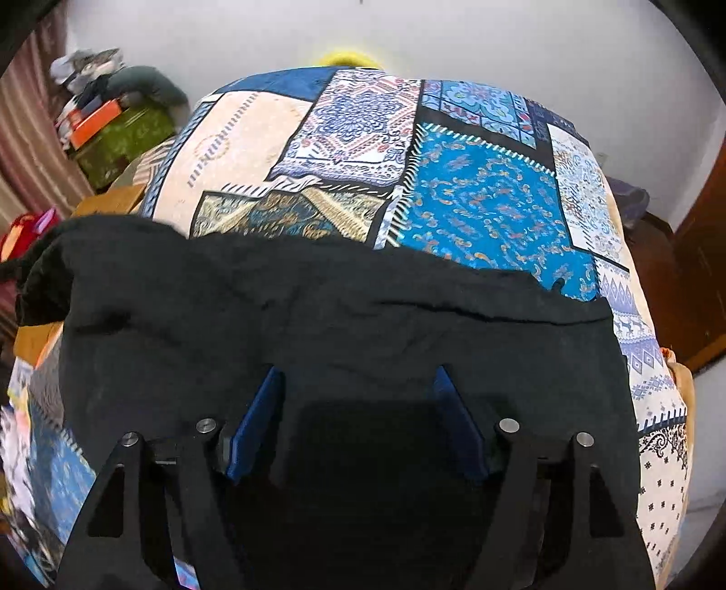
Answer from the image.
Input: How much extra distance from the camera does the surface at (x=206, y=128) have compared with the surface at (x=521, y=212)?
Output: approx. 4.6 centimeters
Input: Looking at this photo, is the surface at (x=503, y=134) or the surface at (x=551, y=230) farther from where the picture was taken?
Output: the surface at (x=503, y=134)
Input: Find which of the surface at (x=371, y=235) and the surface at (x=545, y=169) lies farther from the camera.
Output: the surface at (x=545, y=169)
